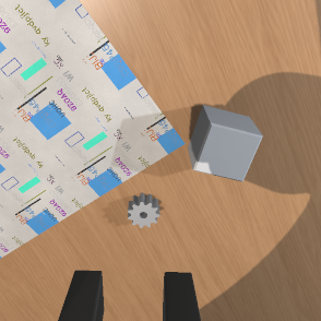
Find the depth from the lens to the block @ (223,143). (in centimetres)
The block @ (223,143) sits about 28.4 cm away.

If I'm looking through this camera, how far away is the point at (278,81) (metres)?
That's 0.306 m.

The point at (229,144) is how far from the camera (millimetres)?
Maybe 284 mm.

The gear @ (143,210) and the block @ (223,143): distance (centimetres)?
Looks like 11.1 cm.

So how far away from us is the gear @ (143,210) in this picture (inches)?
It's roughly 13.7 in from the lens.

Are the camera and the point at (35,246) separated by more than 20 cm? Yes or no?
yes

